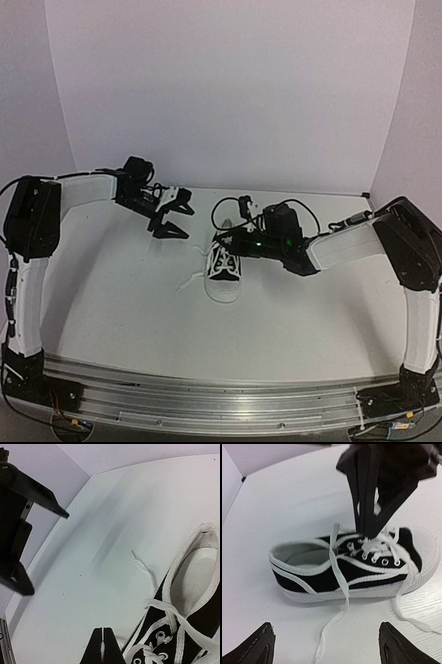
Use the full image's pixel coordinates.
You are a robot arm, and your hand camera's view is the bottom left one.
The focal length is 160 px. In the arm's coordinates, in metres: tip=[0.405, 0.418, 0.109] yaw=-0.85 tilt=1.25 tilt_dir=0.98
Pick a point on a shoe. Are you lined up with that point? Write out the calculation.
Shoe: at (199, 600)
Spot straight below the gripper: (142, 641)
Error right in the image ≈ 0.060 m
Error up in the image ≈ 0.017 m
Image right, in the arm's axes = (cos(yaw), sin(yaw)) = (cos(-0.85), sin(-0.85)) = (0.660, -0.751)
Image up, in the arm's axes = (-sin(yaw), cos(yaw)) = (0.751, 0.660)
Move = error right × image right + error up × image up = 0.060 × (0.660, -0.751) + 0.017 × (0.751, 0.660) = (0.052, -0.034) m
Goal = tip + move = (0.405, 0.418) + (0.052, -0.034) = (0.457, 0.384) m
Length of the move = √(0.052² + (-0.034)²) = 0.062 m
Lined up (within 0.02 m)? 0.062 ≥ 0.02, so no
